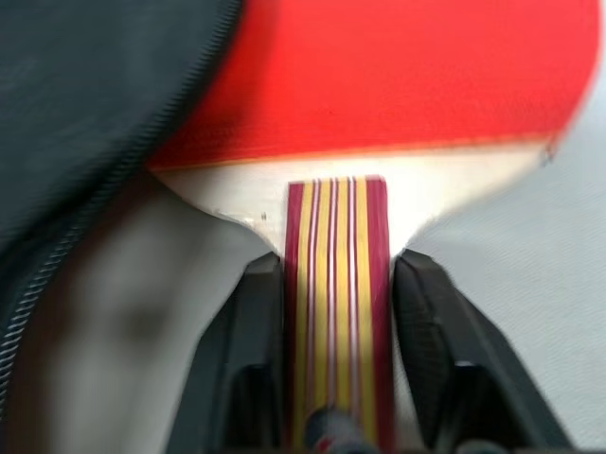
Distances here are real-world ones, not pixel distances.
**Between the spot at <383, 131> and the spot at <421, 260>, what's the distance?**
Straight line: 4.2 centimetres.

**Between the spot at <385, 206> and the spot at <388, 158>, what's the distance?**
Straight line: 1.6 centimetres.

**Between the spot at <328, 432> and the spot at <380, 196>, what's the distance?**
Straight line: 5.6 centimetres.

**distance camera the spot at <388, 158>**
The depth is 10.3 centimetres.

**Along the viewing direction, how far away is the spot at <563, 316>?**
Somewhere near 10.5 centimetres.

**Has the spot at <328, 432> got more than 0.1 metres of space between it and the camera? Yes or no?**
No.

